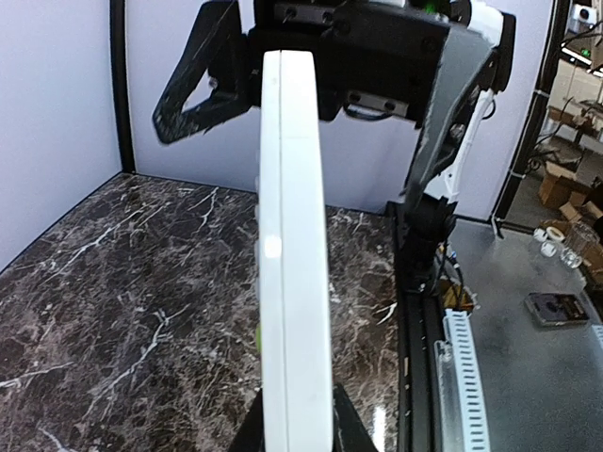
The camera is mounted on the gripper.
[request] Say the depth of point column 217, row 49.
A) 0.831 m B) 0.448 m C) 0.241 m D) 0.130 m
[reply] D
[request] please estimate depth for point column 297, row 231
A) 0.315 m B) 0.072 m C) 0.151 m
[reply] B
[request] Does point column 358, row 337 appear closer to the camera than point column 161, row 395 in this picture?
A) Yes B) No
[reply] B
[request] From where this photo was taken, how far away is point column 155, row 250?
A) 0.549 m B) 0.360 m
[reply] A
[request] Judging from the image, how far is point column 217, row 49 from point column 297, row 231?
A) 0.037 m B) 0.107 m C) 0.063 m
[reply] B
[request] Is point column 297, row 358 nearer the camera than point column 551, row 160, or is it the reverse?
A) point column 551, row 160 B) point column 297, row 358
[reply] B
[request] I want to know how far point column 358, row 337 is from point column 155, row 250.
A) 0.663 m B) 0.216 m C) 1.162 m D) 0.378 m
[reply] D
[request] Point column 551, row 160 to point column 297, row 358, how far?
A) 7.004 m B) 4.594 m
[reply] B
